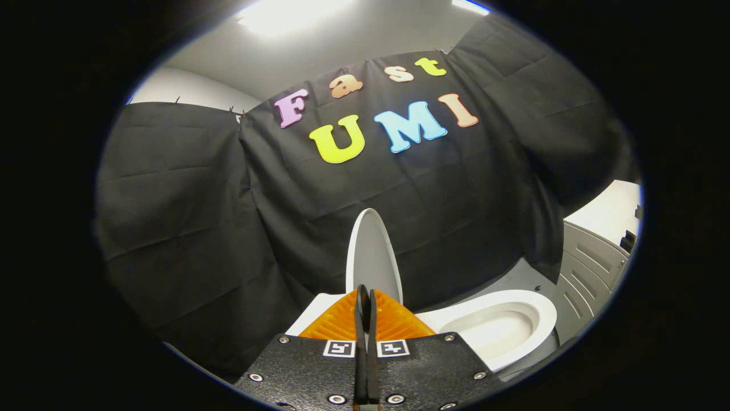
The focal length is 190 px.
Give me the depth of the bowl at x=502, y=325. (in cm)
33.3
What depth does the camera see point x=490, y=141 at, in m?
0.934
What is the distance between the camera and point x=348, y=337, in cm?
7.8
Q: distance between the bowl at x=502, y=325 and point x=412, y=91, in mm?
1413
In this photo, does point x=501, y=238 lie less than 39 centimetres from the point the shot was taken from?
no
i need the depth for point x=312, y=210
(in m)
0.997
